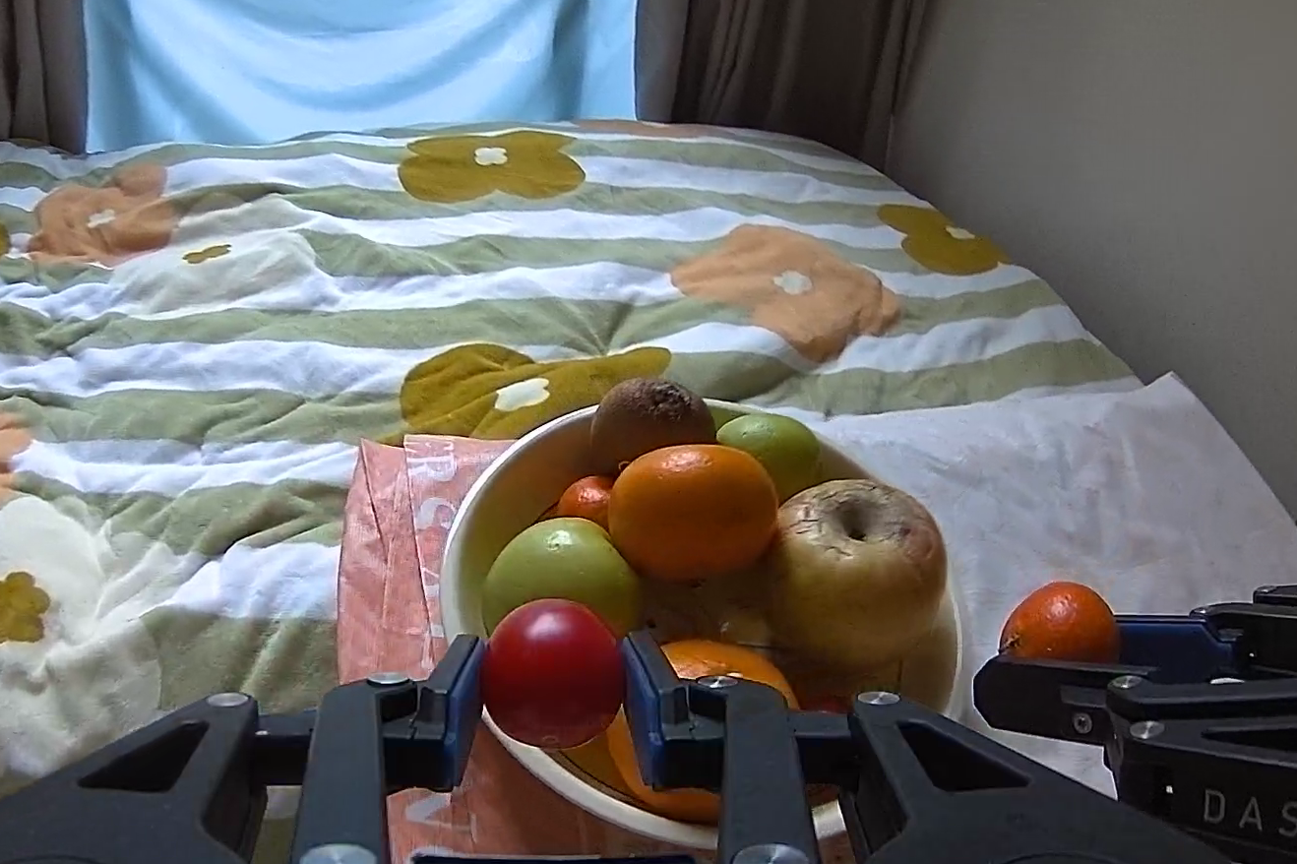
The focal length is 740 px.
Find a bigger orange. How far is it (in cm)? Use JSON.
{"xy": [687, 510], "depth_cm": 23.5}
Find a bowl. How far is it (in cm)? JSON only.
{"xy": [523, 483], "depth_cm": 29.8}
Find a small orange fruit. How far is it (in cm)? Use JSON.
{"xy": [1064, 621], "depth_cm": 15.0}
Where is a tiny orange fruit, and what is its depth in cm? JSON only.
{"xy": [583, 497], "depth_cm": 28.5}
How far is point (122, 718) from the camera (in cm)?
42.8
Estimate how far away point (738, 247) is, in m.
0.910
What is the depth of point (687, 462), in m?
0.237
